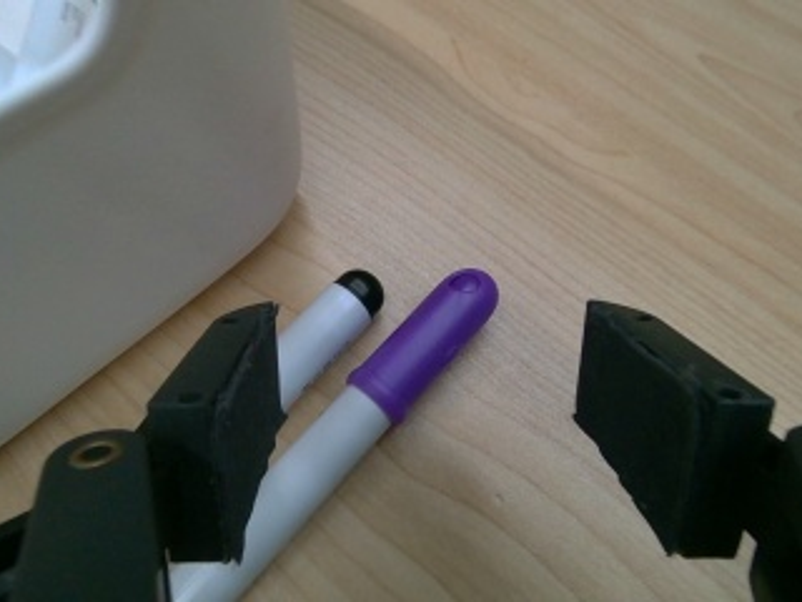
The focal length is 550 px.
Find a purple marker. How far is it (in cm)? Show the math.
Pixel: (422, 342)
Edges: (315, 422), (357, 461)
Span in pixels = √((357 − 315)² + (461 − 422)²) = 57 px
Actual span ≈ 1.4 cm
Distance = focal length × actual span ÷ span in pixels = 550 × 1.4 ÷ 57 = 13.5 cm
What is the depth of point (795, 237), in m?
0.170
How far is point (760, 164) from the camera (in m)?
0.182
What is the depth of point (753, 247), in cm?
16.8
